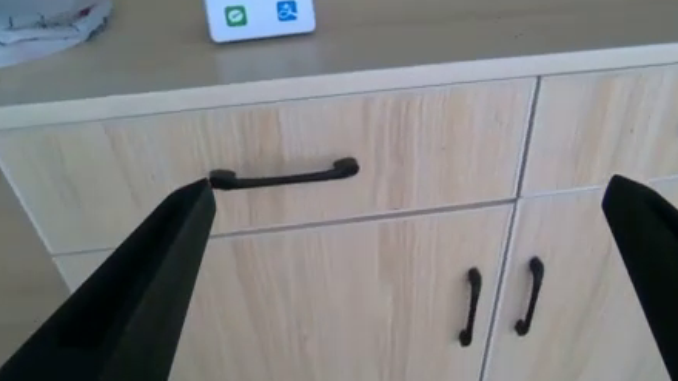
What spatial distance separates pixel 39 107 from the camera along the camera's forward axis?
1.290 ft

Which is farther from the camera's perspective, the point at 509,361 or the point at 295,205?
the point at 509,361

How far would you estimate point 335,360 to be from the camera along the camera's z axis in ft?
2.083

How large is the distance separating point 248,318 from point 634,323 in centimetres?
54.0

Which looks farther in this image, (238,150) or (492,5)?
(492,5)

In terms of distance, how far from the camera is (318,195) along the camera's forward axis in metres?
0.477

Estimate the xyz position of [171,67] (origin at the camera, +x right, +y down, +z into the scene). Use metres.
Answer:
(-0.139, -0.102, 0.436)

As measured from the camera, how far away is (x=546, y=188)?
0.517 meters

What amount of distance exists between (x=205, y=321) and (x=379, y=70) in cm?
33.9

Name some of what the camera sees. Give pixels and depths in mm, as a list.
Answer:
- black drawer handle (282, 176): 441 mm

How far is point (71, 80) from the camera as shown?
42.6 cm

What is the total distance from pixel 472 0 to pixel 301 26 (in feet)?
0.674

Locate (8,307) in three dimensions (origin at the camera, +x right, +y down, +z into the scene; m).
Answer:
(-0.748, 0.268, 1.178)

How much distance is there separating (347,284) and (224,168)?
7.68 inches

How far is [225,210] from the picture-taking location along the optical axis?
0.477m

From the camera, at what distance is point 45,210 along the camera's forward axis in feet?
1.490

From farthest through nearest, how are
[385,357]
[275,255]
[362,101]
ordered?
1. [385,357]
2. [275,255]
3. [362,101]

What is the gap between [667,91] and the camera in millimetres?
464
